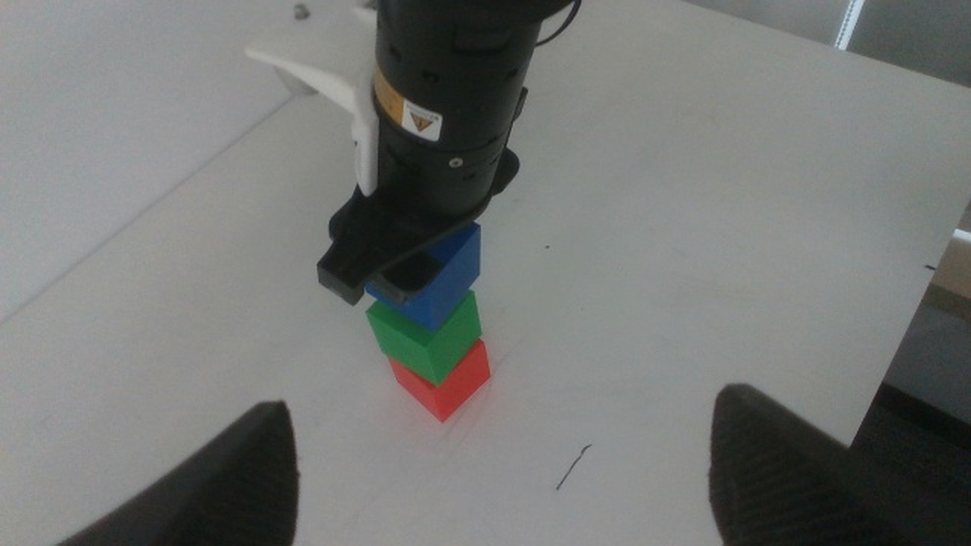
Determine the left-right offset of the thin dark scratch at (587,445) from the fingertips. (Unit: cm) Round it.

right by 7 centimetres

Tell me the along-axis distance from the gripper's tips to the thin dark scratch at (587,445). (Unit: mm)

about 303 millimetres

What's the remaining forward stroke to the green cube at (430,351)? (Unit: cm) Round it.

about 27 centimetres

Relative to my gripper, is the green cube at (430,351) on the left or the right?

left

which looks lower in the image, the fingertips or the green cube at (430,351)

the fingertips

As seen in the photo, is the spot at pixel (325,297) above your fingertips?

yes

